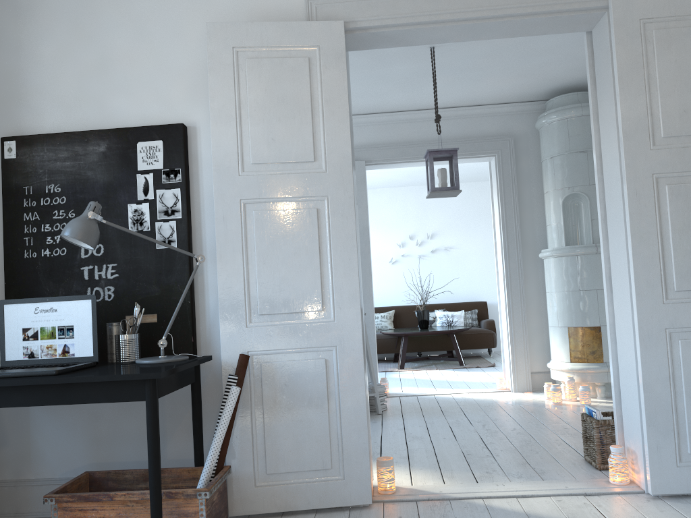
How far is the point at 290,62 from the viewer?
9.47 ft

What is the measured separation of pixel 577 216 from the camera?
5.42 metres

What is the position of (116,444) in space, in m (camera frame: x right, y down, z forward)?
(-1.14, 0.87, 2.98)

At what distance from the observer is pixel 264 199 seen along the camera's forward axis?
2.84 meters

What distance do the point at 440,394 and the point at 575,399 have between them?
50.6 inches

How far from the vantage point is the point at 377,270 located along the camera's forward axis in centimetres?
994

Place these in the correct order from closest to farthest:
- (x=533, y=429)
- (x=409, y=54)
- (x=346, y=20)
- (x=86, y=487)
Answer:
(x=86, y=487), (x=346, y=20), (x=533, y=429), (x=409, y=54)

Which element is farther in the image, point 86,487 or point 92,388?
point 86,487

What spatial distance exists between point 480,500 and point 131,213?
2.19 metres

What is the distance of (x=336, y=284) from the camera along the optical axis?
2851 mm

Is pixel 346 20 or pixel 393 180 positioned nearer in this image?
pixel 346 20

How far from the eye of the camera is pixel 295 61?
289 cm

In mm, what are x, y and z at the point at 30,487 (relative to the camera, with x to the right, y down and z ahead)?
(-1567, 1086, 2979)

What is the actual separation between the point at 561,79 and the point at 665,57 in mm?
2592

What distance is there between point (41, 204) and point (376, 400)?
3.09 metres

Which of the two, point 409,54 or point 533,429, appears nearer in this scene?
point 533,429

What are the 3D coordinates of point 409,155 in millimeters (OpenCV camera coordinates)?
(640, -1138, 5940)

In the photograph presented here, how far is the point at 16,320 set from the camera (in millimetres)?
2642

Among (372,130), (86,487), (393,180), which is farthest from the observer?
(393,180)

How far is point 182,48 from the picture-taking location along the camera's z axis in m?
3.05

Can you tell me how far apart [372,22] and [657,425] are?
2337 mm

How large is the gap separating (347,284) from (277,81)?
3.38ft

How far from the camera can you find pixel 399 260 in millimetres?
9919
